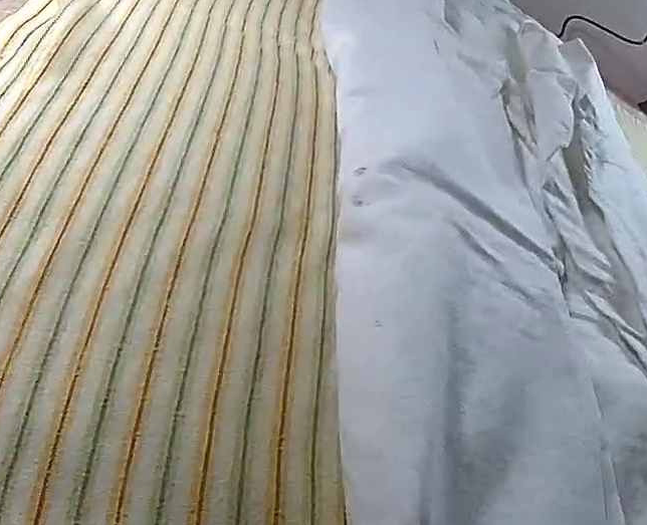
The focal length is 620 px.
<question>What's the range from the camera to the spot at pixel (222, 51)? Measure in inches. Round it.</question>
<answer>11 in</answer>
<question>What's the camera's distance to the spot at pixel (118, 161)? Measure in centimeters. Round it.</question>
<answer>19 cm</answer>
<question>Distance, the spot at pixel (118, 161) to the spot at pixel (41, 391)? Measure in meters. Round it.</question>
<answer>0.09 m</answer>
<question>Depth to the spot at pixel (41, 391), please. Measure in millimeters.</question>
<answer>130 mm</answer>
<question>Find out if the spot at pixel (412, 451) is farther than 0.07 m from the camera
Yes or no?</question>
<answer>yes</answer>
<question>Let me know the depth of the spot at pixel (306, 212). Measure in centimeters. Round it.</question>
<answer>21 cm</answer>
